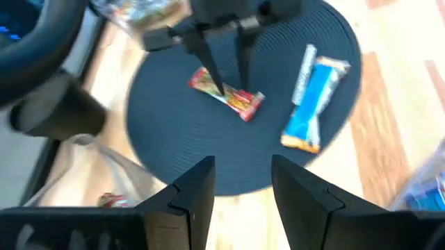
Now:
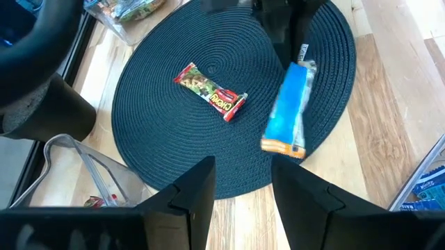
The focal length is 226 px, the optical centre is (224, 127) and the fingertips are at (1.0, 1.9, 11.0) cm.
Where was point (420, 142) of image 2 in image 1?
[416, 155]
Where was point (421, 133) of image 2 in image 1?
[417, 147]
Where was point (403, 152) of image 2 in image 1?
[399, 164]
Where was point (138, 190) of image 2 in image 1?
[149, 188]
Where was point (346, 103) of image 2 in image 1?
[348, 114]
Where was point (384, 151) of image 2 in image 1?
[382, 162]
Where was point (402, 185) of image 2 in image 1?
[396, 194]
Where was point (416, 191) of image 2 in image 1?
[410, 201]
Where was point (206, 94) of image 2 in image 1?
[222, 96]
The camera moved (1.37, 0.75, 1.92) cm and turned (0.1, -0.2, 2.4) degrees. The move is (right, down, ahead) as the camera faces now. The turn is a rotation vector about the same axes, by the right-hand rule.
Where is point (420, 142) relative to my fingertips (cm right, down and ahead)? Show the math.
In image 1: (416, 155)
Lens distortion: small
With the camera's turn undone = (416, 155) rotated by (-0.1, 0.2, -2.4) degrees = (418, 147)
Parallax in y = 147 - 142 = 5 px, too small to triangulate
Depth by eye: about 21.5 cm
Right of the camera: about 19.0 cm
Down from the camera: about 1.4 cm
Offset = (right, down, depth) - fingertips = (19.0, 1.4, 21.5) - (1.0, 1.9, 11.0) = (18.0, -0.5, 10.5) cm
Would the fingertips close on that exact spot? no
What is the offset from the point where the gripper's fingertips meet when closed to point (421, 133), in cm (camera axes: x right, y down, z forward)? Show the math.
In image 1: (417, 147)
Lens distortion: small
With the camera's turn undone = (417, 147) rotated by (-0.1, 0.2, -2.4) degrees = (419, 139)
Parallax in y = 139 - 133 = 6 px, too small to triangulate
Depth by eye: about 21.7 cm
Right of the camera: about 19.3 cm
Down from the camera: about 0.6 cm
Offset = (right, down, depth) - fingertips = (19.3, 0.6, 21.7) - (1.0, 1.9, 11.0) = (18.3, -1.3, 10.7) cm
Would the fingertips close on that exact spot? no
